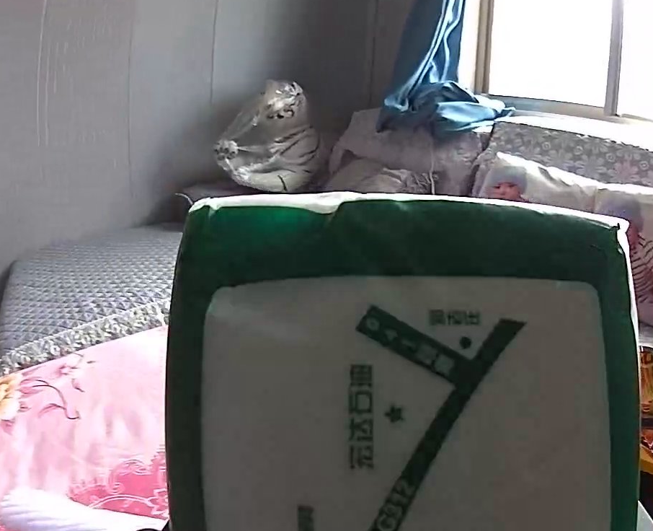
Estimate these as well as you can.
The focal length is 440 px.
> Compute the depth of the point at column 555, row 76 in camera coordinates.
170 centimetres, roughly.
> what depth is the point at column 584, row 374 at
6 centimetres.
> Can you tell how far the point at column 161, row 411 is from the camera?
Approximately 42 centimetres.
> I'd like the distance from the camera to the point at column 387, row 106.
Approximately 173 centimetres.
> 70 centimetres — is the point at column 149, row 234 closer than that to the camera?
No
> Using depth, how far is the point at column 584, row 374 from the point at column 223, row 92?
Roughly 213 centimetres in a straight line.
